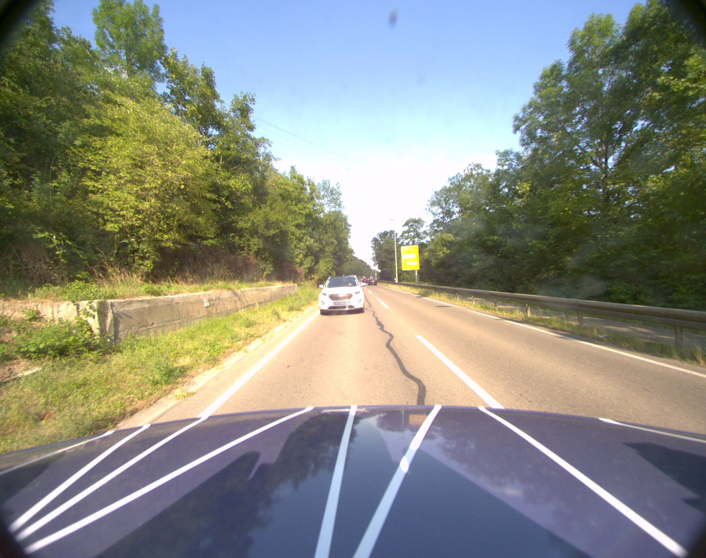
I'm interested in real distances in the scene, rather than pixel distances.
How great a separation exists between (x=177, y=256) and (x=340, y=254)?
31.8 meters

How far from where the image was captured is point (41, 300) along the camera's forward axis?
15.5 feet

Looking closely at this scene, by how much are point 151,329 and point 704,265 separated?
13960mm

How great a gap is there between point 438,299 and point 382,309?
223 inches

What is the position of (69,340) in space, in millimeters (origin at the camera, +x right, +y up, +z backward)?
(-4859, -996, -4231)

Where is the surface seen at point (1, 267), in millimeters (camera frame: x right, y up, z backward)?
(-7341, 294, -5157)

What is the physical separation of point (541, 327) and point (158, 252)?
1345 centimetres

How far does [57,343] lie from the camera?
13.5ft

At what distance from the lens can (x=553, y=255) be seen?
43.0 ft

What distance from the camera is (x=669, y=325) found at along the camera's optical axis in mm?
4632

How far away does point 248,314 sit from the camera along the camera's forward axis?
10393 millimetres

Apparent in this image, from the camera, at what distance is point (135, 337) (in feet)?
17.8

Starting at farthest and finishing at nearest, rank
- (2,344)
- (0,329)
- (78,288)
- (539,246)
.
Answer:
1. (539,246)
2. (78,288)
3. (0,329)
4. (2,344)

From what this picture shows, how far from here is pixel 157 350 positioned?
5255 mm

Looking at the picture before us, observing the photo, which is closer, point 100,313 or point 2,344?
point 2,344

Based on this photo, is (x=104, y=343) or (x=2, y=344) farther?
(x=104, y=343)

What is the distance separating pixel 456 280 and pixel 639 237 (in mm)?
18027

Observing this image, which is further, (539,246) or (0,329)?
(539,246)

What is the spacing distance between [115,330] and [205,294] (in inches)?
134

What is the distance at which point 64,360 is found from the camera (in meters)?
4.10

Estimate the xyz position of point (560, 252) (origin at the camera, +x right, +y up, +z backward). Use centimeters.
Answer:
(1087, 152, -1305)

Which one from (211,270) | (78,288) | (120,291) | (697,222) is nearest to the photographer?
(78,288)

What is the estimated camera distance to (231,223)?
1625 cm
